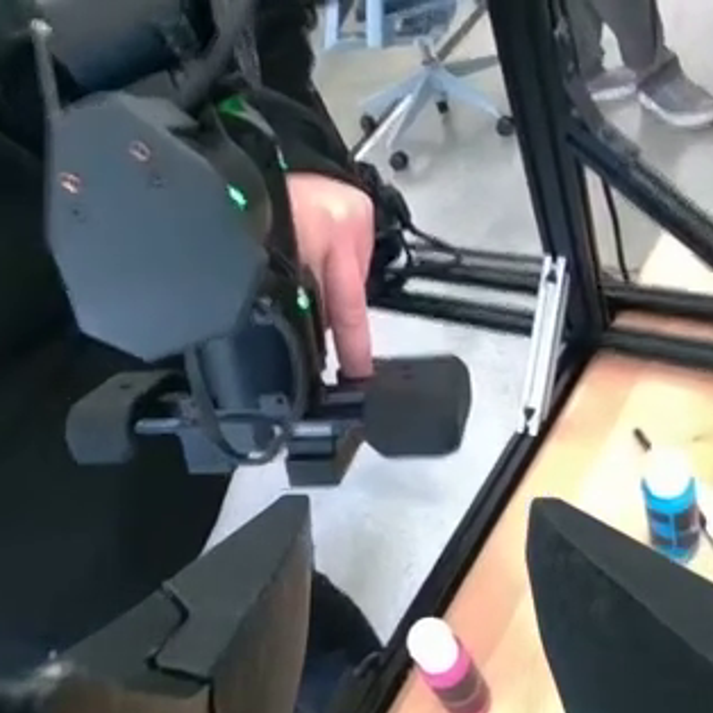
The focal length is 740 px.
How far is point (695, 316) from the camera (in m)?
0.649
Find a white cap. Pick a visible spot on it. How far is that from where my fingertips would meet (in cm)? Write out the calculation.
Where the fingertips would meet: at (429, 528), depth ≈ 10.9 cm
White cap: at (434, 648), depth ≈ 44.6 cm
Forward = object depth - fingertip depth = 44.6 - 10.9 = 33.7 cm
Right of the fingertips ≈ 3.6 cm
Down from the fingertips ≈ 13.0 cm
Straight-line distance = sqrt(forward^2 + right^2 + down^2) = sqrt(33.7^2 + 3.6^2 + 13.0^2) = 36.3 cm
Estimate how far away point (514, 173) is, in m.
2.439
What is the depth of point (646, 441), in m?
0.599
